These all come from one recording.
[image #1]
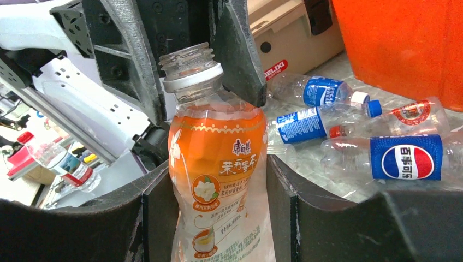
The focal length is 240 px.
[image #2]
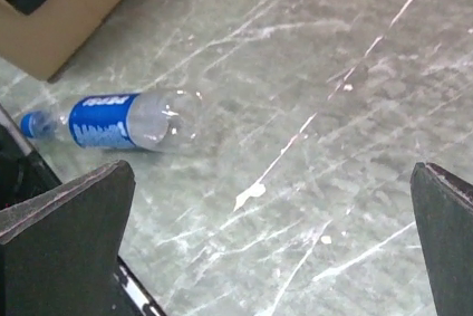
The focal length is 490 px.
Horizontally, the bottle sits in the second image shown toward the left.
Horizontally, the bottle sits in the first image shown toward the left.
